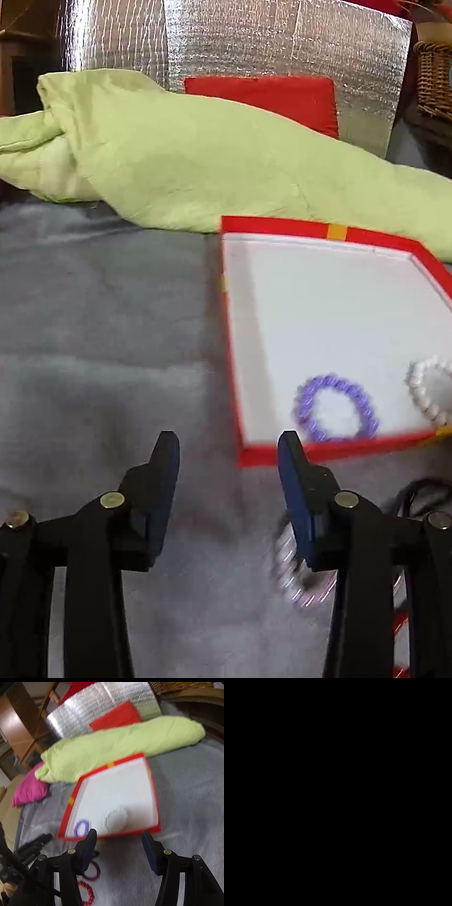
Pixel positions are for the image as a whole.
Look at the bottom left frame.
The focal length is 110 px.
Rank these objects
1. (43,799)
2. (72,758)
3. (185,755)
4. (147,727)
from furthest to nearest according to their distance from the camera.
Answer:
(43,799) > (72,758) > (147,727) > (185,755)

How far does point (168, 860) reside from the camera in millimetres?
59

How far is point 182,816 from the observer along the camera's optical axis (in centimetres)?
16.2

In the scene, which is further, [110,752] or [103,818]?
[110,752]

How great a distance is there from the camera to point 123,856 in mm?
165

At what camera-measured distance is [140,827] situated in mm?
187

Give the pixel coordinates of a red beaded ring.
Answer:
[86, 894]

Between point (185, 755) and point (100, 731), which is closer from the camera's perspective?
point (185, 755)

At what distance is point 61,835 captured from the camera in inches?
10.27

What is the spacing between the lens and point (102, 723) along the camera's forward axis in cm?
74.4

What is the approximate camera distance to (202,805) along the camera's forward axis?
151mm

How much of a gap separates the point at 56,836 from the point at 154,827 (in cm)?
31.7

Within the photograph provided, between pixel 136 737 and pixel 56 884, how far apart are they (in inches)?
20.00

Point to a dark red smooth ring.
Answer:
(93, 872)

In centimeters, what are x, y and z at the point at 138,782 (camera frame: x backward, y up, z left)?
(-27.2, 3.0, -6.9)

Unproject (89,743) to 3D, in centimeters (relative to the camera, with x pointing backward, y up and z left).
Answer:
(-39.5, 20.8, 9.3)

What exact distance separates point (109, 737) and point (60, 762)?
0.837ft

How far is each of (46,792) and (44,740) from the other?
64.4 cm

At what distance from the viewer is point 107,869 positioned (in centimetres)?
16.2
